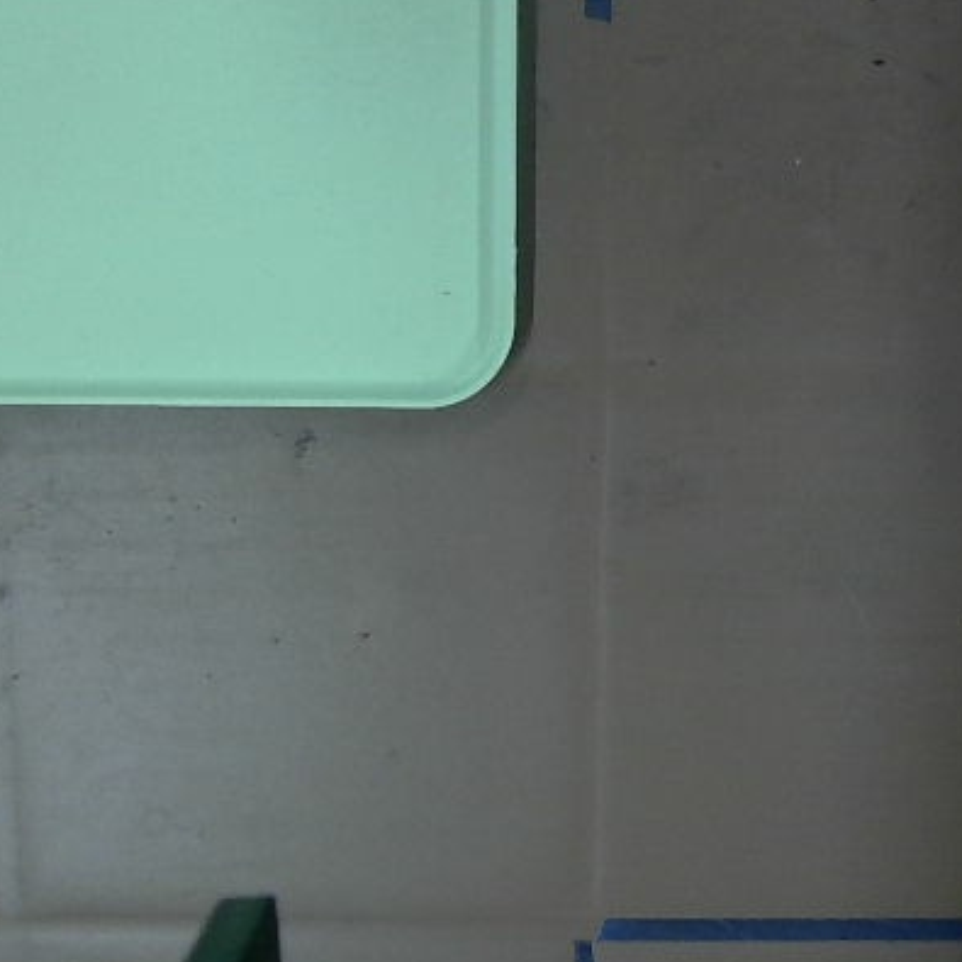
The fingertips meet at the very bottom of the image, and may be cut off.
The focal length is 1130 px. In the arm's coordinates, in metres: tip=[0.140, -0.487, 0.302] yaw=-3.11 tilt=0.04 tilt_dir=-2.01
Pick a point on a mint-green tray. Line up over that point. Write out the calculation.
Mint-green tray: at (71, 164)
Spot straight below the gripper: (558, 603)
Gap right in the picture: about -0.183 m
Gap up in the picture: about 0.177 m
Picture right, in the arm's axes = (cos(yaw), sin(yaw)) = (cos(-3.11), sin(-3.11)) = (-1.000, -0.032)
Picture up, in the arm's axes = (-sin(yaw), cos(yaw)) = (0.032, -1.000)
Move = gap right * picture right + gap up * picture up = -0.183 * (-1.000, -0.032) + 0.177 * (0.032, -1.000) = (0.189, -0.171) m
New position = tip + move = (0.140, -0.487) + (0.189, -0.171) = (0.329, -0.658) m
Length of the move = sqrt(0.189^2 + (-0.171)^2) = 0.255 m
Lined up already (within 0.02 m)? 0.255 >= 0.02, so no
